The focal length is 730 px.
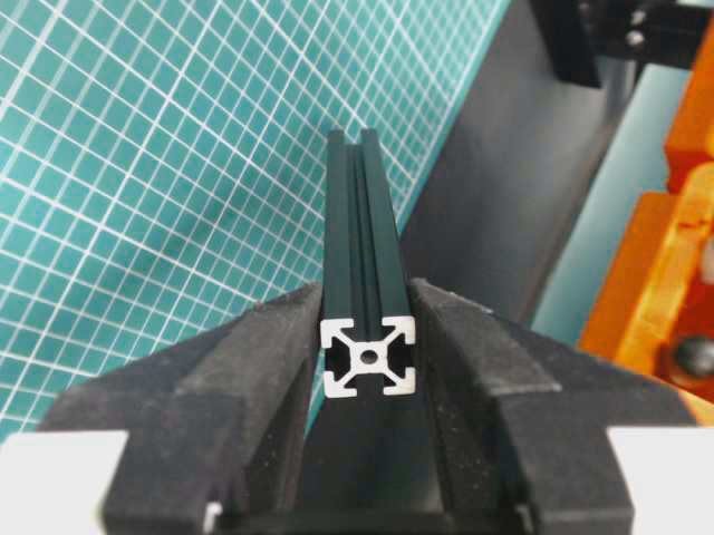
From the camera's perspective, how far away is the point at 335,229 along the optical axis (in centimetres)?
18.0

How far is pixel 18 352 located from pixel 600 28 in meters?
0.442

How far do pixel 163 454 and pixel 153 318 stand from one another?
0.197 metres

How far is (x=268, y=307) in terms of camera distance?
130 mm

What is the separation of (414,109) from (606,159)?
0.380 meters

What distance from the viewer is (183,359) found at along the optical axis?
10.0 centimetres

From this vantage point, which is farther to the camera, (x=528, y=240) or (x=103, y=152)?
(x=528, y=240)

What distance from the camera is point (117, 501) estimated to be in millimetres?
71

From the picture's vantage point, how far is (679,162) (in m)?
0.340

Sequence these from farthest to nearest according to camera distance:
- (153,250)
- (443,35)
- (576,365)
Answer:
(443,35) → (153,250) → (576,365)

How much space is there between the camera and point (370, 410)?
450 millimetres

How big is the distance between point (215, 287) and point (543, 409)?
0.722 ft

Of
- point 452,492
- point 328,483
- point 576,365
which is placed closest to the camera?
point 576,365

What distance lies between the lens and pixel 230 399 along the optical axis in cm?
9.0

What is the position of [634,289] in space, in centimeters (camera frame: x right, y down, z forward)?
(12.2, 0.5, 31.4)

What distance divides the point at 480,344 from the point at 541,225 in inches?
20.61

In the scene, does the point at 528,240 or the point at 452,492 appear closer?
the point at 452,492

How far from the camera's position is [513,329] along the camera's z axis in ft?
0.380

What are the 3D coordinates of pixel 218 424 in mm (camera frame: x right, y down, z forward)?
(-15, 16, 81)

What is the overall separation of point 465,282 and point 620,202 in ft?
0.788

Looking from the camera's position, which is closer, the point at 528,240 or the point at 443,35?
the point at 443,35

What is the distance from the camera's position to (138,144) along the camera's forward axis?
233 mm

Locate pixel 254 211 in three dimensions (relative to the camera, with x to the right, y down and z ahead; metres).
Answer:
(-0.039, -0.027, 0.292)
